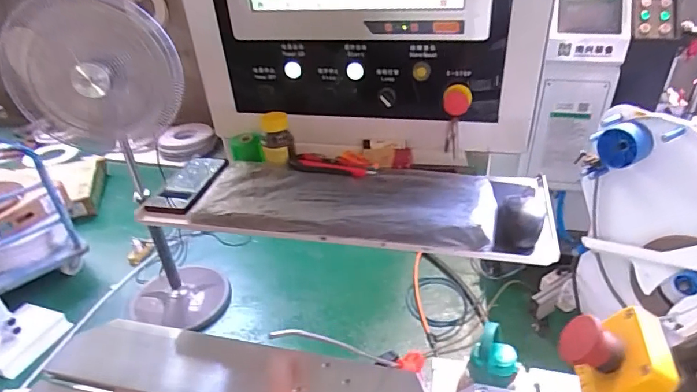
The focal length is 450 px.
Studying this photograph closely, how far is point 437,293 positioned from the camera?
6.889 feet

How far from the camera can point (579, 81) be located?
1.658 metres

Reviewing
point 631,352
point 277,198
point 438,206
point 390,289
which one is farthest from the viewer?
point 390,289

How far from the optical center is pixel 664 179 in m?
1.377

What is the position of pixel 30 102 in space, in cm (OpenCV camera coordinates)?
(-111.5, -32.7, 164.5)

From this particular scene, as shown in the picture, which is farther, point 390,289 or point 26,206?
point 26,206

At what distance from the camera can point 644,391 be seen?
0.306m

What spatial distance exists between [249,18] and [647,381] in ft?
2.608

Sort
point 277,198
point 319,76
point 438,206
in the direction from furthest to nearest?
point 319,76 → point 277,198 → point 438,206

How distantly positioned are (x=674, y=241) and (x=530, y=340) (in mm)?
730

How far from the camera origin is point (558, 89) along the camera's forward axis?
169.0 centimetres

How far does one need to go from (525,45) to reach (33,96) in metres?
1.649

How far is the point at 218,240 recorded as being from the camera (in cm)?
261.7

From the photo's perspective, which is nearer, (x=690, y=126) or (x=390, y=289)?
(x=690, y=126)

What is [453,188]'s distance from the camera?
71.4 centimetres

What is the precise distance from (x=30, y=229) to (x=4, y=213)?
5.30 inches

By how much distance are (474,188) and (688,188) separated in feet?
3.358

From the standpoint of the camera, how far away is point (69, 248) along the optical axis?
2.455m

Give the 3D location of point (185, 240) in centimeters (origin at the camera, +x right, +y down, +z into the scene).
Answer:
(-92.5, 25.3, 260.4)

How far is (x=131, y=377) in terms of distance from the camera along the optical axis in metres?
0.667

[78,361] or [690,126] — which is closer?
[78,361]

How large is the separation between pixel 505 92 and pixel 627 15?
3.838 feet

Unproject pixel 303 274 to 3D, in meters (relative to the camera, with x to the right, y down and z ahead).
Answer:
(-0.231, 0.406, 2.329)
